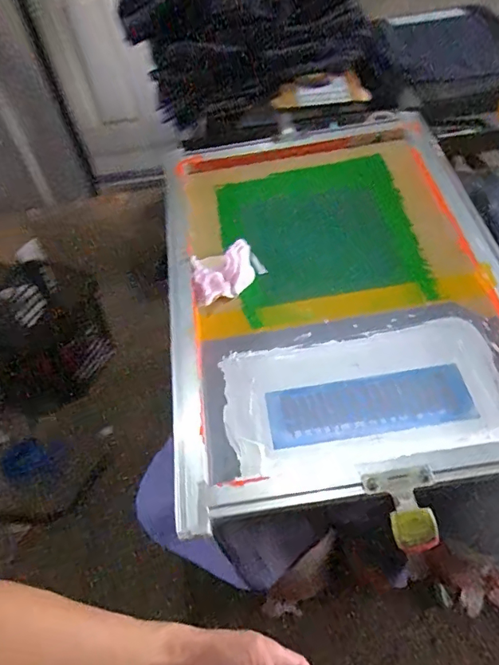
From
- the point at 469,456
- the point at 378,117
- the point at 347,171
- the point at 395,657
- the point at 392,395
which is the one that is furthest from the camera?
the point at 395,657

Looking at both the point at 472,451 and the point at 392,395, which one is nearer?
the point at 472,451

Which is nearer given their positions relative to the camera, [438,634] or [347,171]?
[347,171]

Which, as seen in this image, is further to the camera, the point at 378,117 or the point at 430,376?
the point at 378,117

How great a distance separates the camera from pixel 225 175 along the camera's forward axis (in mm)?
942

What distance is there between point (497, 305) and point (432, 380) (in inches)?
6.29

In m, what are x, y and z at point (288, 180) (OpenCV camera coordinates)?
(0.079, -0.304, 0.931)

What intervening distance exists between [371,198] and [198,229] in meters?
0.327

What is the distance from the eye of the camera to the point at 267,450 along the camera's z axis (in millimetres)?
628

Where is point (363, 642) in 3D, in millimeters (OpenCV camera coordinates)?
(303, 820, 1233)

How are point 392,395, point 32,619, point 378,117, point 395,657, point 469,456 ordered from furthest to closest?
point 395,657 > point 378,117 > point 392,395 > point 469,456 > point 32,619

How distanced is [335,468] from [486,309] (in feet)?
1.151

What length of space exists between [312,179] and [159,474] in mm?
621

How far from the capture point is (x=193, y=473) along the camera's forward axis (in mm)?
587

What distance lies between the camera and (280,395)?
675 millimetres

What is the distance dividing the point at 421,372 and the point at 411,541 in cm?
24.3

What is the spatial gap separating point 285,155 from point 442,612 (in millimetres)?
1235

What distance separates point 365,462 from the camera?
0.584 metres

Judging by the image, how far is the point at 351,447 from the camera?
1.989 feet

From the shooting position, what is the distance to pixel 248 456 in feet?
2.038

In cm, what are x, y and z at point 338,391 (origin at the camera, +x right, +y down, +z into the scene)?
(12.7, 8.5, 66.6)

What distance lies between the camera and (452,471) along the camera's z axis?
0.566 m

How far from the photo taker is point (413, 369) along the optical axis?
67.7 cm
